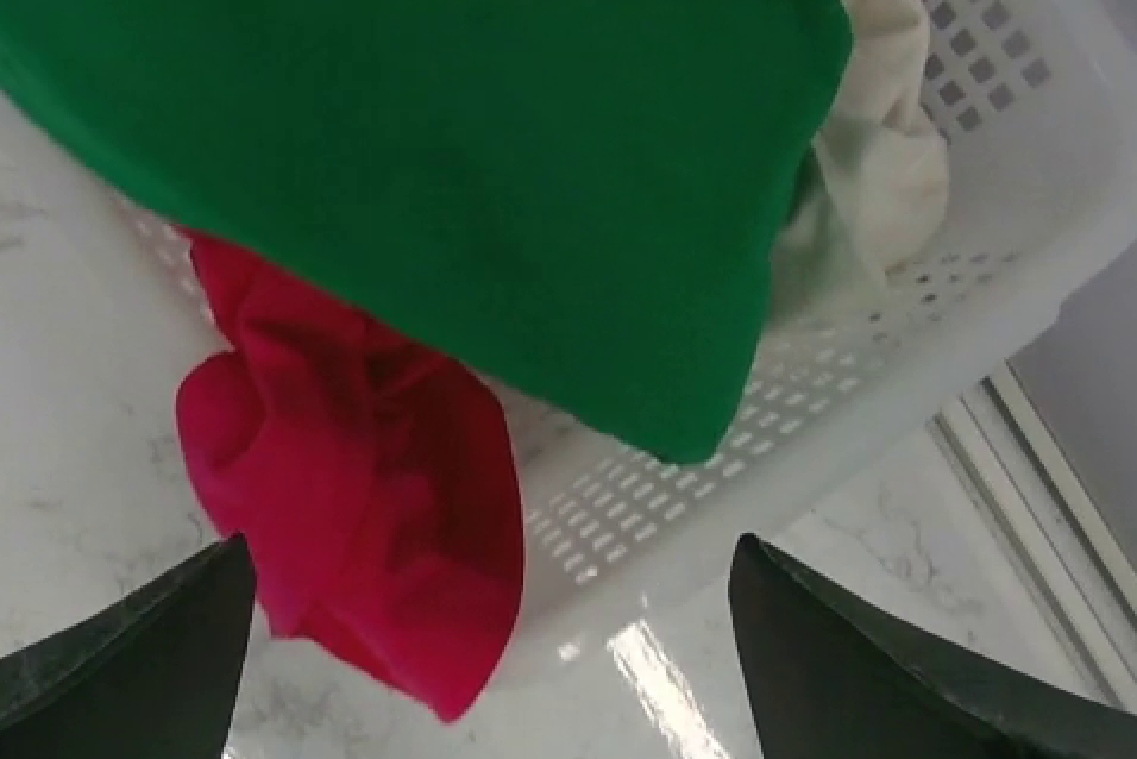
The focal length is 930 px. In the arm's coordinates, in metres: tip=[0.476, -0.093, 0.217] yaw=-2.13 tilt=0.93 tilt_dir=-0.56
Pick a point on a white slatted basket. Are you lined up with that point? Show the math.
White slatted basket: at (1040, 98)
Going straight down, the gripper lands at: (492, 534)
Gap right in the picture ≈ 0.163 m
Gap up in the picture ≈ 0.128 m
Picture right, in the arm's axes = (cos(yaw), sin(yaw)) = (cos(-2.13), sin(-2.13)) = (-0.531, -0.848)
Picture up, in the arm's axes = (-sin(yaw), cos(yaw)) = (0.848, -0.531)
Move = gap right × picture right + gap up × picture up = 0.163 × (-0.531, -0.848) + 0.128 × (0.848, -0.531) = (0.022, -0.206) m
New position = tip + move = (0.476, -0.093) + (0.022, -0.206) = (0.498, -0.299) m
Length of the move = √(0.022² + (-0.206)²) = 0.207 m
Lined up (within 0.02 m)? 0.207 ≥ 0.02, so no
